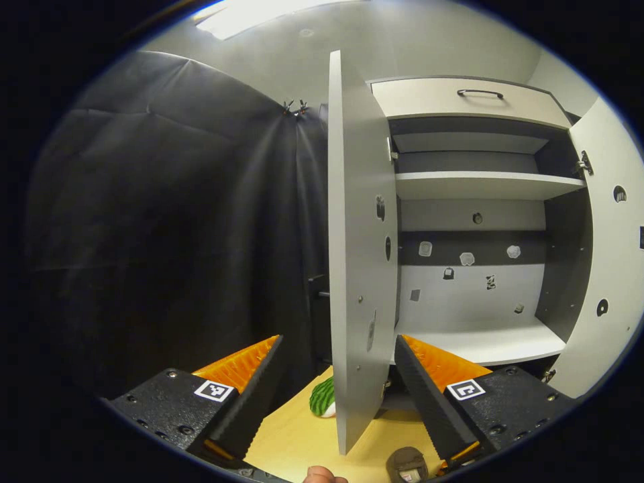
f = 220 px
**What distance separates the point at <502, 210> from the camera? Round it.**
Along the camera's viewing axis, the point at <502, 210> is 50 centimeters out.

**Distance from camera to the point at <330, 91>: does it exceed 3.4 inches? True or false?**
true

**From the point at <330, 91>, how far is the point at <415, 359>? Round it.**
The distance from the point at <330, 91> to the point at <415, 359> is 28 centimeters.

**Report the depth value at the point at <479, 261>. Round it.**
The distance between the lens and the point at <479, 261> is 54 centimeters.

